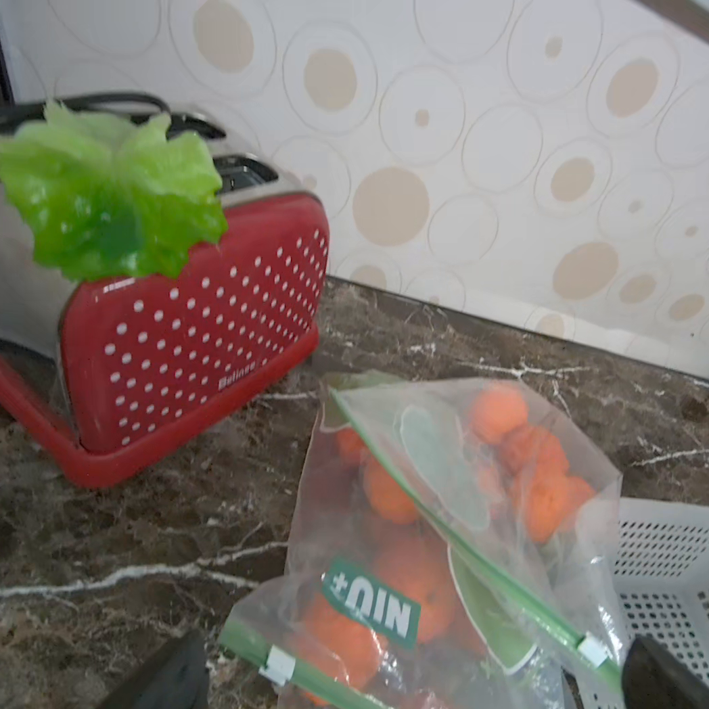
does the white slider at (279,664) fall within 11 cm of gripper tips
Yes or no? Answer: no
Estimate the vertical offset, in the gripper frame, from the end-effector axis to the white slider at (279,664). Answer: down by 11.4 cm
